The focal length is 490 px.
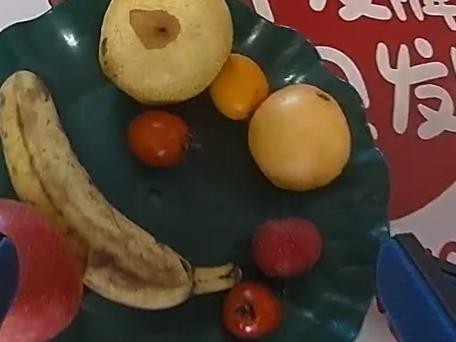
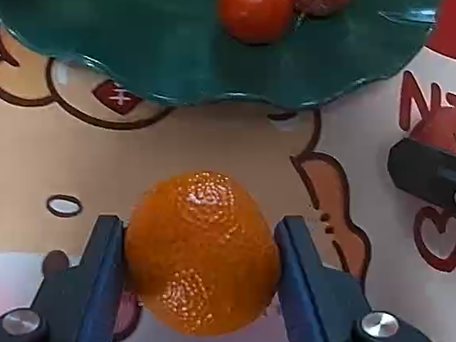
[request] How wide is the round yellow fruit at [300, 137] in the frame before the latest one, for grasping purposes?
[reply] approximately 2.0 in
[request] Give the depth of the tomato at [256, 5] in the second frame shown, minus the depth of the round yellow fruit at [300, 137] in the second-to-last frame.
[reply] -2.3 in
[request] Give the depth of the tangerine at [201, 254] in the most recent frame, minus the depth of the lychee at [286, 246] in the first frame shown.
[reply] -4.7 in
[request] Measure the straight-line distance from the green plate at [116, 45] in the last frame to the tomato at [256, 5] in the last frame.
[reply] approximately 2.0 in
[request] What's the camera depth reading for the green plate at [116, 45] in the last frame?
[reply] approximately 6.3 in
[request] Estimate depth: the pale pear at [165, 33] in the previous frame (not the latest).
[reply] approximately 9.3 in
